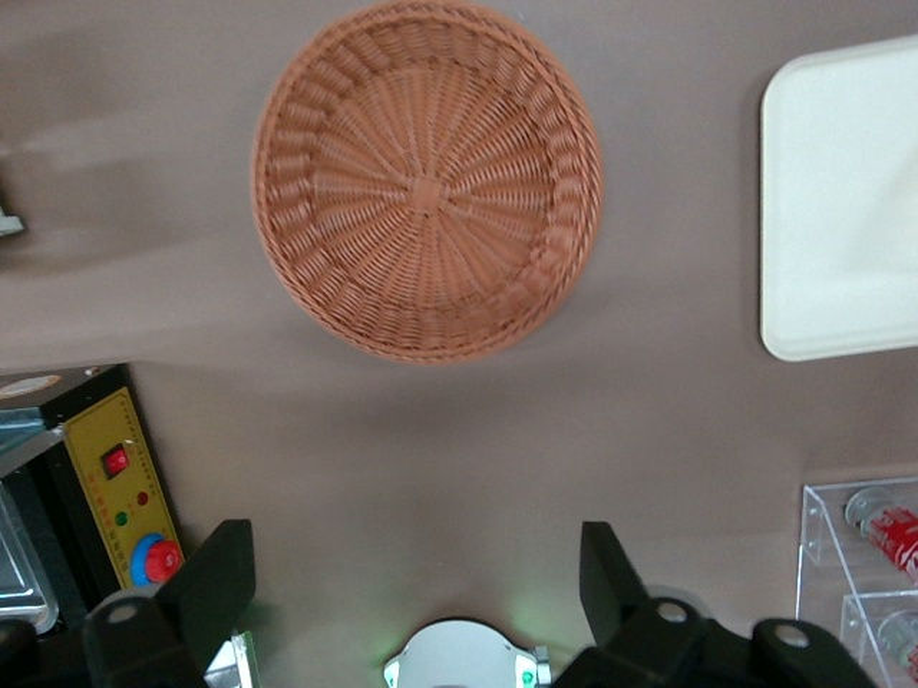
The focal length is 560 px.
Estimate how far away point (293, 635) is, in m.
0.689
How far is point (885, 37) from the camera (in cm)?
45.4
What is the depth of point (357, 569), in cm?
65.2
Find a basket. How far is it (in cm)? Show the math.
Location: (428, 175)
Edges: (254, 170), (599, 193)
Size in pixels = √((599 - 254)² + (193 - 170)²) = 346 px
Real size ≈ 28.5 cm
Depth = focal length · real size / size in pixels = 560 · 28.5 / 346 = 46.1 cm
